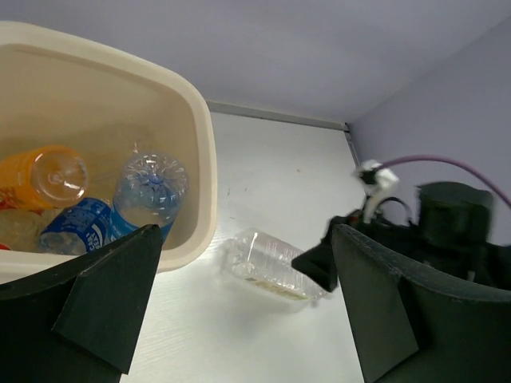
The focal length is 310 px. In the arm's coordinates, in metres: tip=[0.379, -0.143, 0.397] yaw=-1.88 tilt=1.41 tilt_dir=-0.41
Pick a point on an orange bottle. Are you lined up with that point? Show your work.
Orange bottle: at (46, 177)
Spot straight below the gripper: (106, 316)
Gap right in the picture ≈ -0.103 m
Gap up in the picture ≈ 0.099 m
Picture right, in the arm's axes = (cos(yaw), sin(yaw)) = (cos(-1.88), sin(-1.88)) = (-0.304, -0.953)
Picture up, in the arm's axes = (-sin(yaw), cos(yaw)) = (0.953, -0.304)
Move = gap right * picture right + gap up * picture up = -0.103 * (-0.304, -0.953) + 0.099 * (0.953, -0.304) = (0.126, 0.068) m
New position = tip + move = (0.379, -0.143) + (0.126, 0.068) = (0.505, -0.075) m
Distance to move = sqrt(0.126^2 + 0.068^2) = 0.143 m
Lined up (within 0.02 m)? 0.143 >= 0.02, so no
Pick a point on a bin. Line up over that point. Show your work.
Bin: at (73, 89)
Spot straight below the gripper: (106, 316)
Gap right in the picture ≈ -0.105 m
Gap up in the picture ≈ 0.186 m
Picture right, in the arm's axes = (cos(yaw), sin(yaw)) = (cos(-1.88), sin(-1.88)) = (-0.304, -0.953)
Picture up, in the arm's axes = (-sin(yaw), cos(yaw)) = (0.953, -0.304)
Move = gap right * picture right + gap up * picture up = -0.105 * (-0.304, -0.953) + 0.186 * (0.953, -0.304) = (0.209, 0.044) m
New position = tip + move = (0.379, -0.143) + (0.209, 0.044) = (0.588, -0.099) m
Distance to move = sqrt(0.209^2 + 0.044^2) = 0.214 m
Lined up before moving (within 0.02 m)? 0.214 >= 0.02, so no
